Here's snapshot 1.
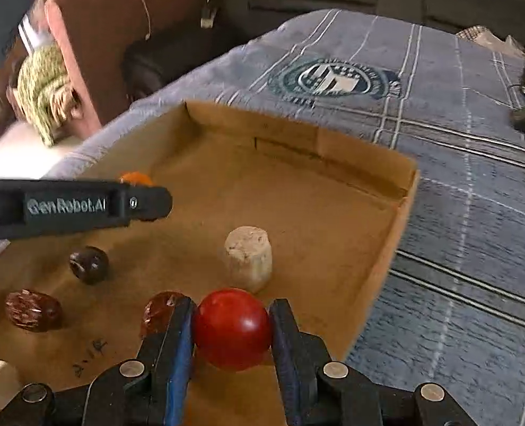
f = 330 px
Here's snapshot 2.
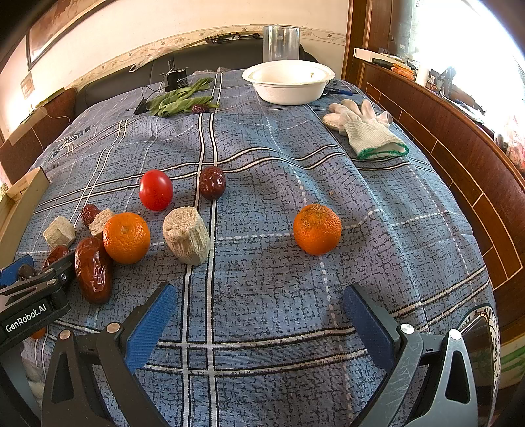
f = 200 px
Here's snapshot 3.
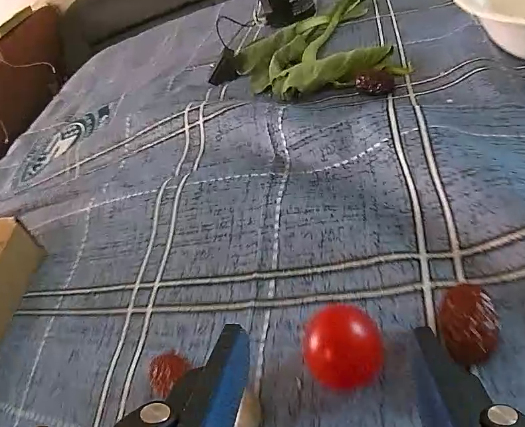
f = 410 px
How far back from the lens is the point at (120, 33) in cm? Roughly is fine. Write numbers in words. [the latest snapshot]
One hundred forty-one centimetres.
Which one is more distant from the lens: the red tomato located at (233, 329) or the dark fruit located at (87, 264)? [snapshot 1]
The dark fruit.
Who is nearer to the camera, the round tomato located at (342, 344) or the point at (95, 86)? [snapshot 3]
The round tomato located at (342, 344).
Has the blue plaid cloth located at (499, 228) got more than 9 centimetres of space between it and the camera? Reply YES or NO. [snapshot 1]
YES.
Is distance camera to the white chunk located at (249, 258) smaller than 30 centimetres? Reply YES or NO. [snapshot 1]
YES.
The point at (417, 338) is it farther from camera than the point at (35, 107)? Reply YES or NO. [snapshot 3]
NO.
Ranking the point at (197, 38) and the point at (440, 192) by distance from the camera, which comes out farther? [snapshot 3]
The point at (197, 38).
